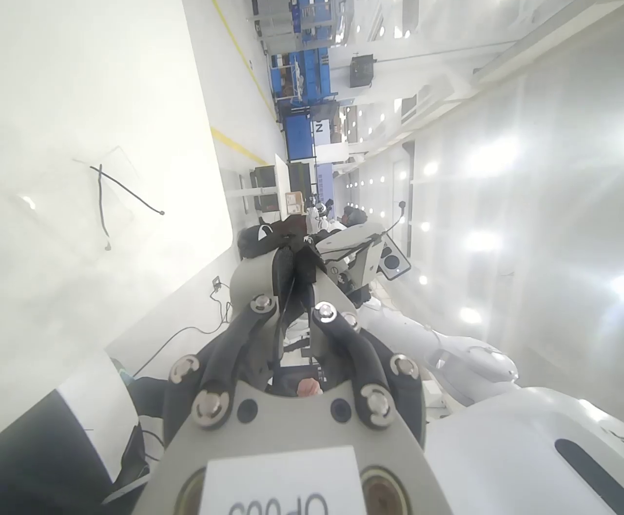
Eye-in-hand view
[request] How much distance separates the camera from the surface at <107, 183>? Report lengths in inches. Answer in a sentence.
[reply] From the viewpoint of this photo, the surface at <107, 183> is 10.4 in away.
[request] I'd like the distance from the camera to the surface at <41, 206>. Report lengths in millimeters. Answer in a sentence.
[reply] The range from the camera to the surface at <41, 206> is 198 mm.
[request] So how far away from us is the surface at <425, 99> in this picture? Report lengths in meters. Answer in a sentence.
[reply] Looking through the camera, the surface at <425, 99> is about 4.590 m away.
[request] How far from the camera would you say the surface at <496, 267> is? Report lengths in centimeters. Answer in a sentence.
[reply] The surface at <496, 267> has a depth from the camera of 383.0 cm.
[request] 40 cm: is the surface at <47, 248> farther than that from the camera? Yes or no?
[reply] No.
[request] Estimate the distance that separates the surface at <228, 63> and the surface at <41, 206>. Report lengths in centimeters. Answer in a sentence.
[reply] Going straight from the surface at <228, 63> to the surface at <41, 206> covers 332.9 cm.
